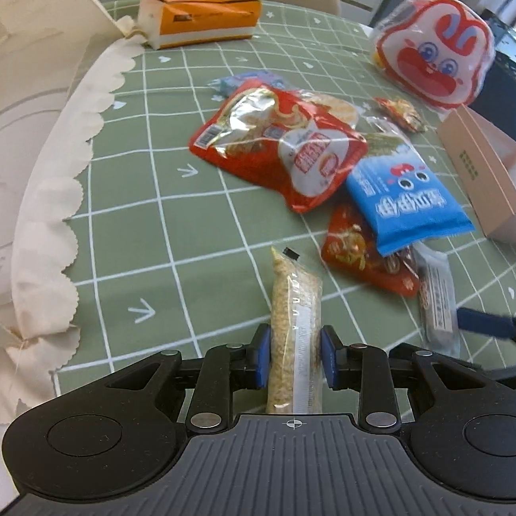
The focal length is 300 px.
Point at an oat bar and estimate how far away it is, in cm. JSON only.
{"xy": [294, 317], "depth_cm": 13.8}
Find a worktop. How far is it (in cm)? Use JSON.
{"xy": [165, 222], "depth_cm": 18.0}
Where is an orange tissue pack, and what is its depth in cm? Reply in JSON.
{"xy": [205, 20], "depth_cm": 27.2}
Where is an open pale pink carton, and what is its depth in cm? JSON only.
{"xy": [502, 178], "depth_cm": 28.3}
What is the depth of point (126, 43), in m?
0.252
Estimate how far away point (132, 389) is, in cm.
7.3
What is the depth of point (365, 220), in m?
0.214
